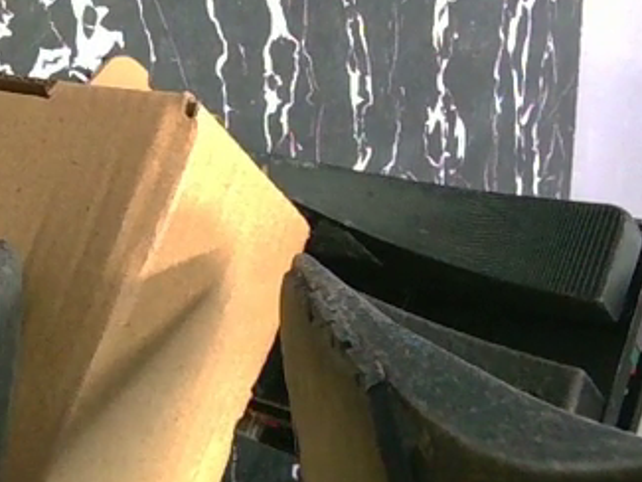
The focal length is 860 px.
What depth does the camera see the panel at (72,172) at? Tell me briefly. Approximately 143 mm.
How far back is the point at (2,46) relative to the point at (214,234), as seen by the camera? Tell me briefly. Close to 64 mm.
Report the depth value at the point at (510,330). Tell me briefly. Somewhere near 191 mm.
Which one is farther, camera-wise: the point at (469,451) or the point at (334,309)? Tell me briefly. It's the point at (334,309).
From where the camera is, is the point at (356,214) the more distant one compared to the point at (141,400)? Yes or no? Yes.
